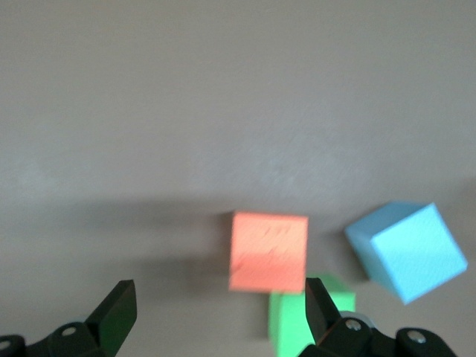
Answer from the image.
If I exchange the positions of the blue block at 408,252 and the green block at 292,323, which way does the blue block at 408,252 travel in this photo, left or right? left
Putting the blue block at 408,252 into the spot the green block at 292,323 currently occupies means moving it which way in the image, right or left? left
